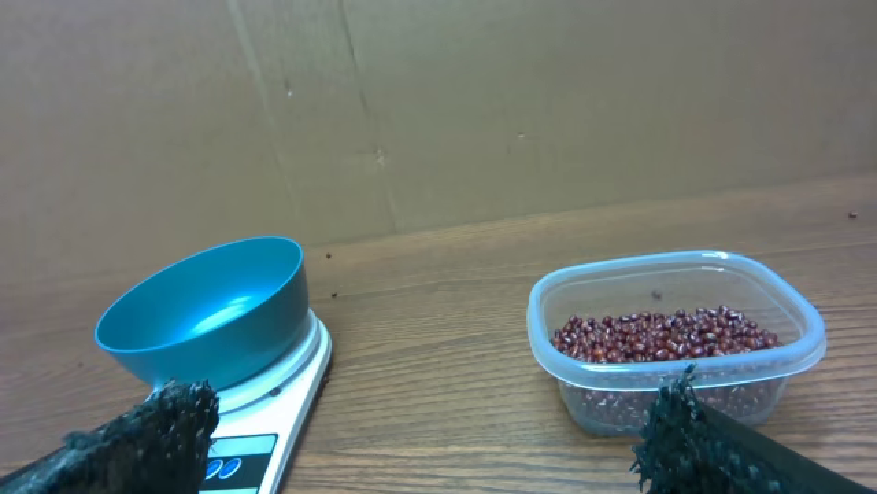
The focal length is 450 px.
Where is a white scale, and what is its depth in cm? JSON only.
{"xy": [266, 405], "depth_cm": 34.1}
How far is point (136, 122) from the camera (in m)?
0.62
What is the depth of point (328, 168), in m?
0.62
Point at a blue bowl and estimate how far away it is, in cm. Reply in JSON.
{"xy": [221, 286], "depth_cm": 44.2}
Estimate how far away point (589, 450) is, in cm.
27.9
